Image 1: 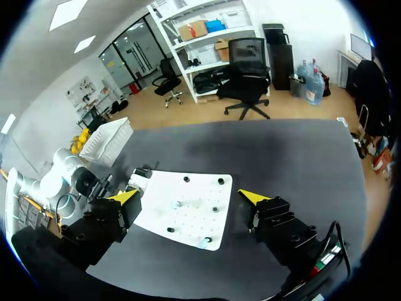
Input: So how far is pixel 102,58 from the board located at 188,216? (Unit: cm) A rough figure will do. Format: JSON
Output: {"value_cm": 563}
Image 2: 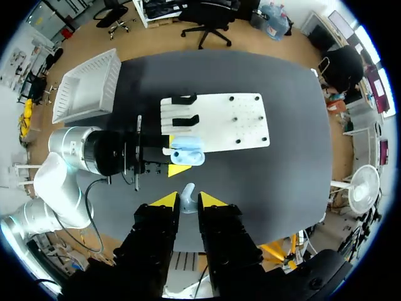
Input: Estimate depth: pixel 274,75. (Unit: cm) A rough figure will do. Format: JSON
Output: {"value_cm": 35}
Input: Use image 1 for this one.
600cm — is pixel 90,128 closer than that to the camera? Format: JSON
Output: {"value": true}
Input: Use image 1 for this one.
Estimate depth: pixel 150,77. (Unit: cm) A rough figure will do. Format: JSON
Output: {"value_cm": 381}
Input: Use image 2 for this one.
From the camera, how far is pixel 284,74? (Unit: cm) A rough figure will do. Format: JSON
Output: {"value_cm": 35}
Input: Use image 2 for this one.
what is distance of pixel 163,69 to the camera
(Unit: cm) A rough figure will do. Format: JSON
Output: {"value_cm": 37}
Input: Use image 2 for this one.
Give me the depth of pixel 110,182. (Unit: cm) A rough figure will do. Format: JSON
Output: {"value_cm": 22}
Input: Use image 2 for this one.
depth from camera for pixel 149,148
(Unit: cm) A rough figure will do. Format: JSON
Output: {"value_cm": 36}
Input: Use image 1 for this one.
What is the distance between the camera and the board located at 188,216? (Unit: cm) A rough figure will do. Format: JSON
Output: {"value_cm": 24}
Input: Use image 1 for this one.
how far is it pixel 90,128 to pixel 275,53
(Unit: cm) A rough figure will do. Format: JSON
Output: {"value_cm": 366}
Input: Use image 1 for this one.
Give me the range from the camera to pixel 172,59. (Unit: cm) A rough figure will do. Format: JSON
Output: {"value_cm": 295}
